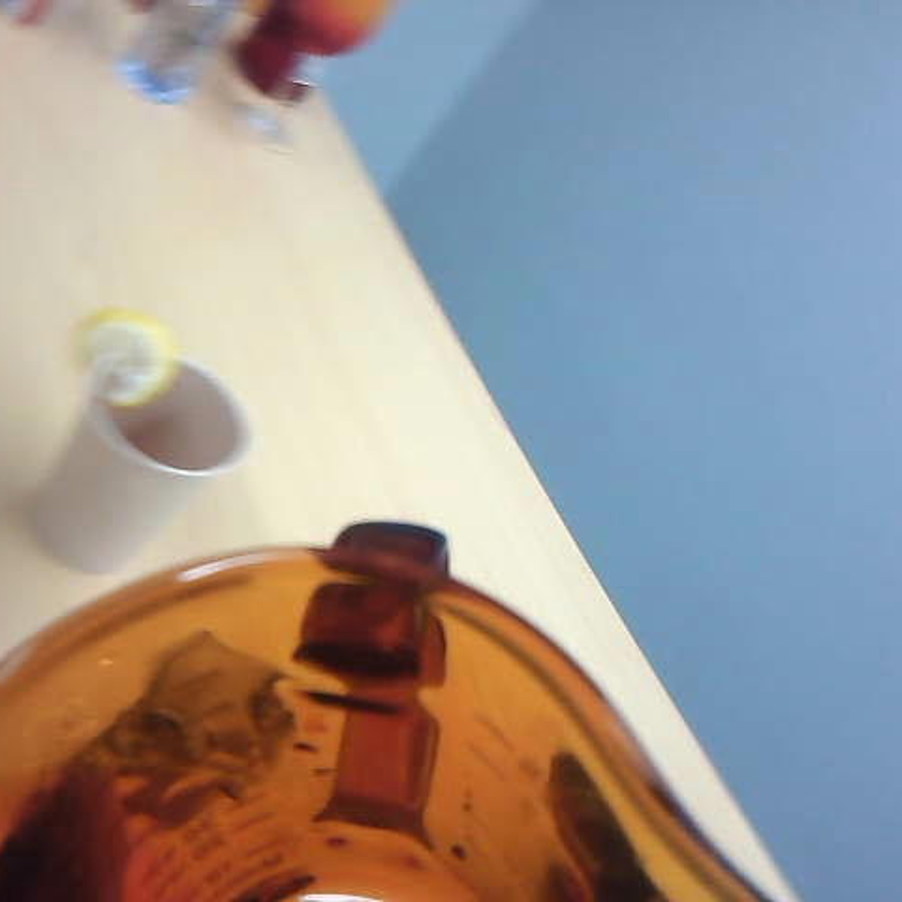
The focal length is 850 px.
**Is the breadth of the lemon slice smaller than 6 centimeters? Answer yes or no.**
Yes

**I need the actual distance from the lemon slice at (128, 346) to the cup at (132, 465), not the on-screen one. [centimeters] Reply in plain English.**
The distance is about 6.1 centimeters.

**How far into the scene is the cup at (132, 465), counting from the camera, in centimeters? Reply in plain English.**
34.9 centimeters.

